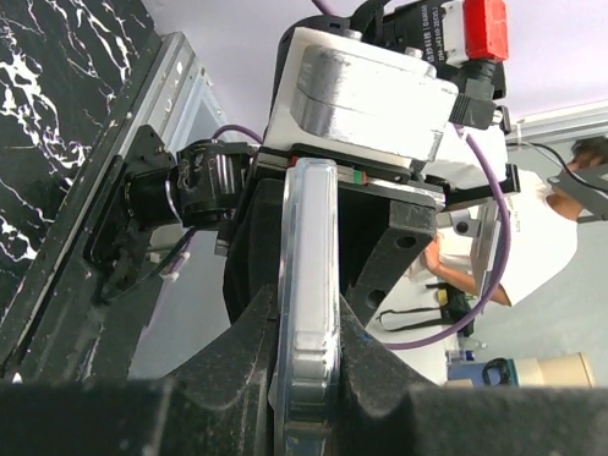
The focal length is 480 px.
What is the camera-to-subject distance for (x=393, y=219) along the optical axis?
183 mm

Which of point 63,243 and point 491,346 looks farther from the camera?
point 491,346

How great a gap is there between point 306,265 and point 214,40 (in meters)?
0.674

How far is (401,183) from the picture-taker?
19.2 centimetres

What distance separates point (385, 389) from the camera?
7.1 cm

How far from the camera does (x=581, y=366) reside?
2010mm

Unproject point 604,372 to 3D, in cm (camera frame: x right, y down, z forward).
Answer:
(148.6, 71.3, 231.6)

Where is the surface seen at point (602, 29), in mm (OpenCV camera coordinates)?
(393, -261, 624)

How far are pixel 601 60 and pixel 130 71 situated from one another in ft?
2.068

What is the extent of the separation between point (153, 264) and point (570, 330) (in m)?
2.575

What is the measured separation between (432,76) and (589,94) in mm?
716

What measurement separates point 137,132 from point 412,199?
0.451 m

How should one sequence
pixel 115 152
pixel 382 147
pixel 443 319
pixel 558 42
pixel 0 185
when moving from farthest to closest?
1. pixel 443 319
2. pixel 558 42
3. pixel 115 152
4. pixel 0 185
5. pixel 382 147

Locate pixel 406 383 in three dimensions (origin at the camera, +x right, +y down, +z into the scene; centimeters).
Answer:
(1.6, 2.5, 7.5)

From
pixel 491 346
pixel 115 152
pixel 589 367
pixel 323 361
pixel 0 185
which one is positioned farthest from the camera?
pixel 491 346

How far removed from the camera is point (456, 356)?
2.282 metres

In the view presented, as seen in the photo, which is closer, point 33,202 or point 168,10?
point 33,202

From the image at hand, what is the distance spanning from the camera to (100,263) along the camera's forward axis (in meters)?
0.469

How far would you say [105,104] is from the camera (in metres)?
0.520

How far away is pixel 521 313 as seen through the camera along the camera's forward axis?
2665 mm

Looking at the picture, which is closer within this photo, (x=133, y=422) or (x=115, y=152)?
(x=133, y=422)

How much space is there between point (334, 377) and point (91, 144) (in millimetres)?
481

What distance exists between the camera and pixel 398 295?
261.2 cm
